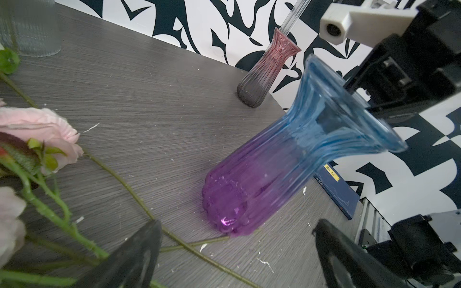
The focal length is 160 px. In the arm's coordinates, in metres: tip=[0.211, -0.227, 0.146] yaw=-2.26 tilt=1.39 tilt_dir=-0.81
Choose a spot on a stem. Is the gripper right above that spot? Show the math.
Stem: at (50, 280)
Where the gripper would land: (164, 285)
Offset right in the image ≈ -0.091 m
Offset up in the image ≈ -0.005 m (measured parallel to the ground, though from here the point appears above the landing spot)
Image right, in the arm's axes = (cos(yaw), sin(yaw)) = (cos(-2.26), sin(-2.26)) = (-0.636, -0.772)
Image up, in the arm's axes = (-sin(yaw), cos(yaw)) = (0.772, -0.636)
Move = offset right × image right + offset up × image up = -0.091 × (-0.636, -0.772) + (-0.005) × (0.772, -0.636) = (0.054, 0.073) m
Goal = tip + move = (0.211, -0.227) + (0.054, 0.073) = (0.265, -0.154) m
Length of the move = √(0.054² + 0.073²) = 0.091 m
Lined up (within 0.02 m)? 0.091 ≥ 0.02, so no
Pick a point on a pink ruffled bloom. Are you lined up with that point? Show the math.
Pink ruffled bloom: at (48, 128)
Where the gripper would land: (164, 285)
Offset right in the image ≈ -0.149 m
Offset up in the image ≈ 0.078 m
Image right, in the arm's axes = (cos(yaw), sin(yaw)) = (cos(-2.26), sin(-2.26)) = (-0.636, -0.772)
Image up, in the arm's axes = (-sin(yaw), cos(yaw)) = (0.772, -0.636)
Move = offset right × image right + offset up × image up = -0.149 × (-0.636, -0.772) + 0.078 × (0.772, -0.636) = (0.155, 0.065) m
Goal = tip + move = (0.211, -0.227) + (0.155, 0.065) = (0.366, -0.162) m
Length of the move = √(0.155² + 0.065²) = 0.168 m
Lined up (within 0.02 m)? 0.168 ≥ 0.02, so no
